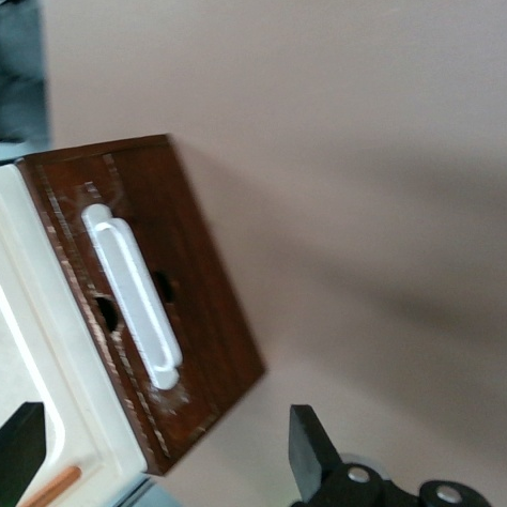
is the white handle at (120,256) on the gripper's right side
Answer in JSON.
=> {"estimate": false}
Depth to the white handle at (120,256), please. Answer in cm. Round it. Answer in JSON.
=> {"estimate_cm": 44}
